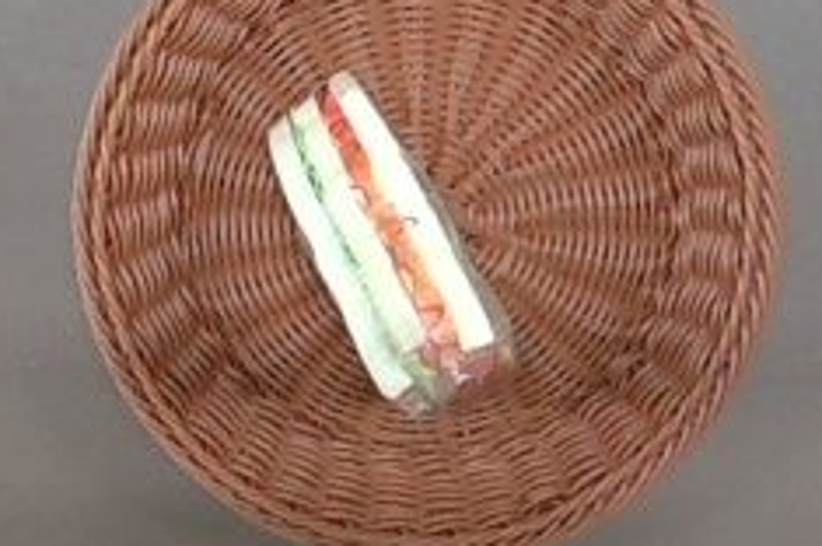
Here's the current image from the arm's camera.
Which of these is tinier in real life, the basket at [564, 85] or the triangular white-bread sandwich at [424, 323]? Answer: triangular white-bread sandwich
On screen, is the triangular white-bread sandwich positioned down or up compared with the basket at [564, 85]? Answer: down
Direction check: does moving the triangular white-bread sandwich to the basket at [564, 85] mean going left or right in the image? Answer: right
